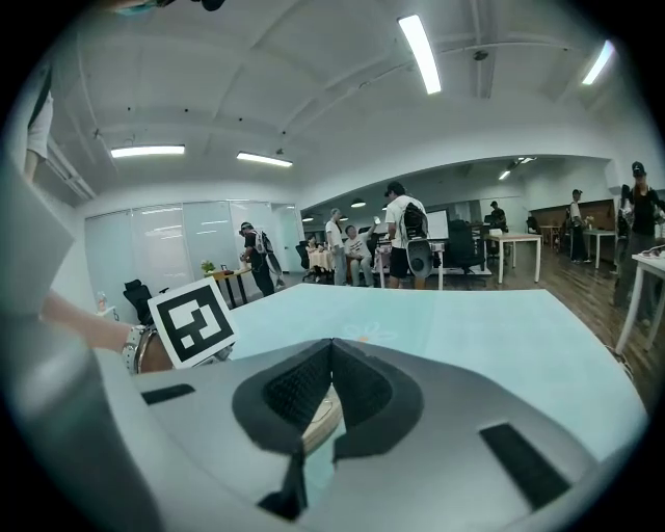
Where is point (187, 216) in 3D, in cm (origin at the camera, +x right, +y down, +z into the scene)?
(-304.5, -101.6, 255.7)

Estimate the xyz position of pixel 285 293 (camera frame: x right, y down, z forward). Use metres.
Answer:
(-0.260, 0.163, 0.854)

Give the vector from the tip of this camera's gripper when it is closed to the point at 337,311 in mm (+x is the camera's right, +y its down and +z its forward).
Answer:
(27, 112, 435)

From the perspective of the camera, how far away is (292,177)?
4.534 meters

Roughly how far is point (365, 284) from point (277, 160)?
303.1 cm

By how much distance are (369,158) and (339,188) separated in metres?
1.052

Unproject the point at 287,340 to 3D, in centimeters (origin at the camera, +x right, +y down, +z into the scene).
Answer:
(-12.2, 21.0, 40.2)

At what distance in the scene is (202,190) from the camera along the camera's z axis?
274.9cm

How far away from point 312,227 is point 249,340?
19.663 ft

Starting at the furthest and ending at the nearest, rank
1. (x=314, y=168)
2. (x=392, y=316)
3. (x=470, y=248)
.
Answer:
(x=314, y=168), (x=470, y=248), (x=392, y=316)

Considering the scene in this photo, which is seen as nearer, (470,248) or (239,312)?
(239,312)

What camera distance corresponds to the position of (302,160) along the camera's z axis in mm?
4202

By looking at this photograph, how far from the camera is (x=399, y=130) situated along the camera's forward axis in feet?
8.201

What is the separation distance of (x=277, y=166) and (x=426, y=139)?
154.04 inches

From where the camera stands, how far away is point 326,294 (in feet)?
2.414

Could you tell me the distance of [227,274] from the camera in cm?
232.4

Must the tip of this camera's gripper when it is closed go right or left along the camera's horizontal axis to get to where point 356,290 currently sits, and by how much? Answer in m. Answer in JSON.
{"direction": "right", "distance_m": 0.126}

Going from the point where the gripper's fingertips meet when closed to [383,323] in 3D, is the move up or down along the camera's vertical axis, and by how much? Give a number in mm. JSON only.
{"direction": "down", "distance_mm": 111}

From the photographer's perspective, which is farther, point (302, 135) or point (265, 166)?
point (265, 166)

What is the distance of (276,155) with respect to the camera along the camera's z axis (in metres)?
3.596

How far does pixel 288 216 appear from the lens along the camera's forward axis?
4.662 metres

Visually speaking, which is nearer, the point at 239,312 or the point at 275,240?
the point at 239,312

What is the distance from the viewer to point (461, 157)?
6.614 feet

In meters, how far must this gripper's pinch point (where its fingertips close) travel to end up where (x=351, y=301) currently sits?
0.508

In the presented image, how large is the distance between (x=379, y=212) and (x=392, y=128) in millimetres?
3585

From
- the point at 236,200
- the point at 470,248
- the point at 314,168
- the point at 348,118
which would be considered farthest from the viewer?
the point at 314,168

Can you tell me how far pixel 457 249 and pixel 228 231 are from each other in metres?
4.651
